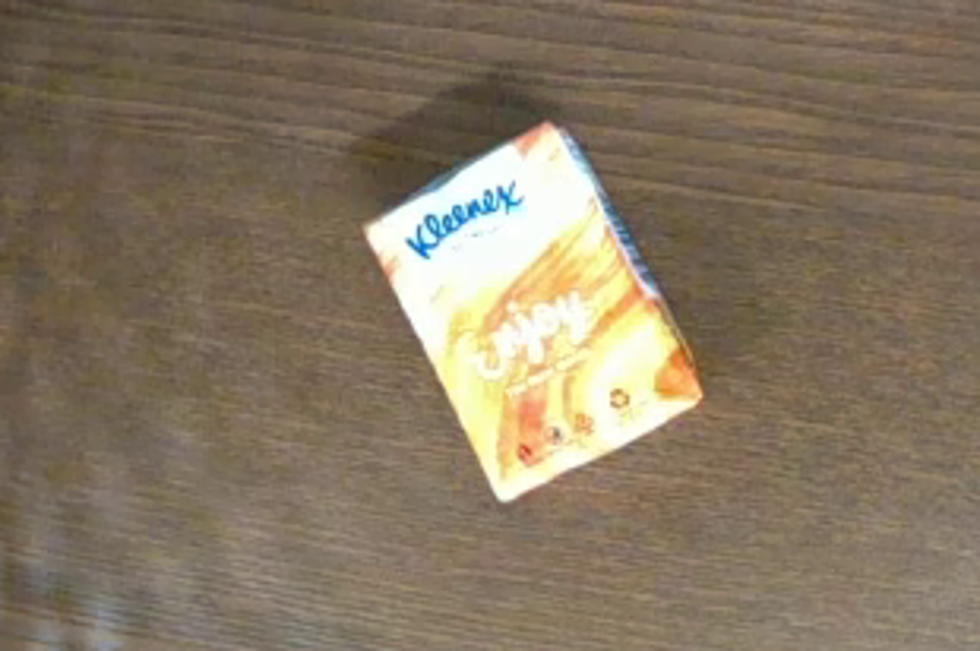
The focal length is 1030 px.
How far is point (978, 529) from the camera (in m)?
0.245
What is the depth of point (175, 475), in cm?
28.9
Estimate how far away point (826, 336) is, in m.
0.250
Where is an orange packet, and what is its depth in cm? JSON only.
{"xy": [513, 270], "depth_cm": 23.7}
